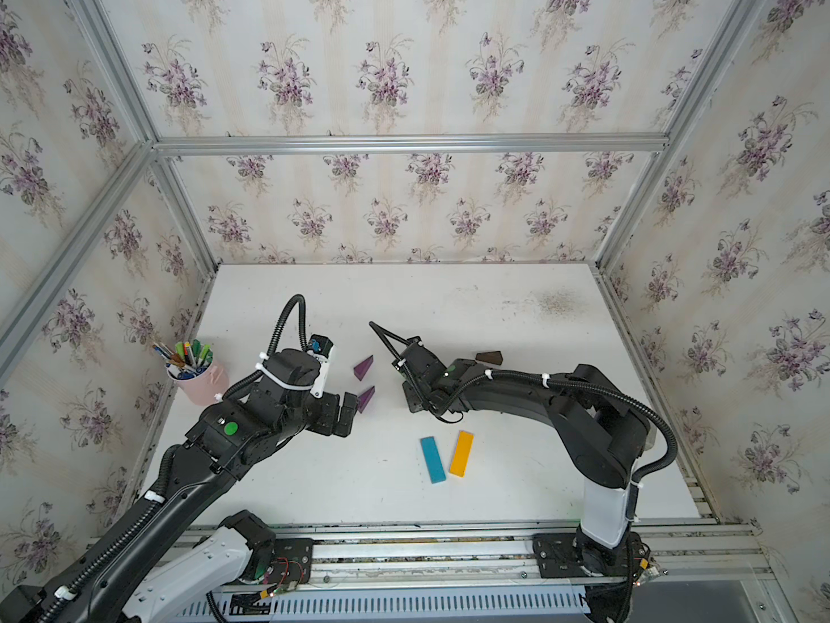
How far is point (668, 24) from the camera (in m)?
0.810
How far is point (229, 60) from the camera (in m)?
0.846
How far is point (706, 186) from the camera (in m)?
0.888
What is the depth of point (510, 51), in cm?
85.5
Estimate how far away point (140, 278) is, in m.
0.939
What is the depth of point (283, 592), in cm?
70.1
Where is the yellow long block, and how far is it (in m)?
(461, 455), 0.869 m
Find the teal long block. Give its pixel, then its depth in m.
(429, 446), 0.867 m
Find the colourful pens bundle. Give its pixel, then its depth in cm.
(190, 360), 89.9 cm
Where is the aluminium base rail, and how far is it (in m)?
(454, 572), 0.738 m
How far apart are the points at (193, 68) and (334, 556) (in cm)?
99.9
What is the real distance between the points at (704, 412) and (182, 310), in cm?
128.7
